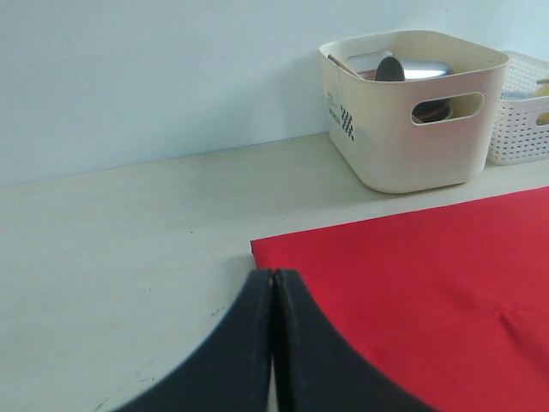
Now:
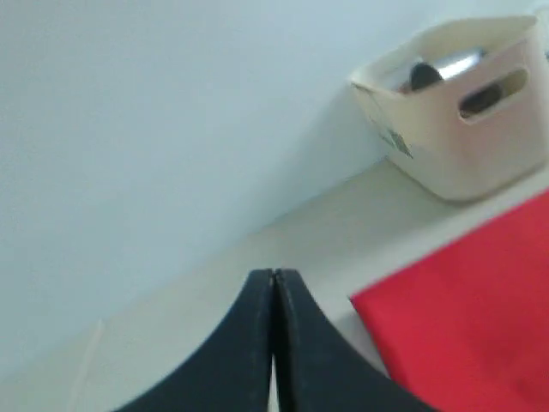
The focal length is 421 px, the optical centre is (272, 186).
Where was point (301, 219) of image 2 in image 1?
[226, 161]
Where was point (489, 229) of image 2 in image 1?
[396, 223]
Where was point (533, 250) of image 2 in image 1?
[428, 251]
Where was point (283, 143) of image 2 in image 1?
[233, 80]
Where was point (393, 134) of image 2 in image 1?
[344, 112]
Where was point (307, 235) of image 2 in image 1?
[228, 178]
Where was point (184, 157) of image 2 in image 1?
[123, 54]
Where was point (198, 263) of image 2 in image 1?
[105, 171]
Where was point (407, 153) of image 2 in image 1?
[350, 134]
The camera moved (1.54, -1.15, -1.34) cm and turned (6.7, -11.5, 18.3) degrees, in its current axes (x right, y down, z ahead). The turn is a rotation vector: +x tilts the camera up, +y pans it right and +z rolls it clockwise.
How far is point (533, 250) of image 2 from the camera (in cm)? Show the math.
In image 1: (428, 251)
Lens distortion: small
Corrected for the turn = (428, 251) rotated by (-6.7, 11.5, -18.3) degrees = (560, 237)
Parallax in x = 560 − 533 = 27 px
Pixels from centre = 560 − 272 = 288 px
Depth = (focal length × move right − pixels from centre × move ahead) ÷ parallax = (421 × 1.54 − 288 × (-1.34)) ÷ 27 = (648.34 − (-385.92)) ÷ 27 = 1034.26 ÷ 27 = 38.3 cm
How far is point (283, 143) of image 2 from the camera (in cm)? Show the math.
In image 1: (233, 80)
Lens distortion: small
Corrected for the turn = (233, 80) rotated by (-6.7, 11.5, -18.3) degrees = (293, 135)
Parallax in x = 293 − 283 = 10 px
Pixels from centre = 293 − 272 = 21 px
Depth = (focal length × move right − pixels from centre × move ahead) ÷ parallax = (421 × 1.54 − 21 × (-1.34)) ÷ 10 = (648.34 − (-28.14)) ÷ 10 = 676.48 ÷ 10 = 67.6 cm
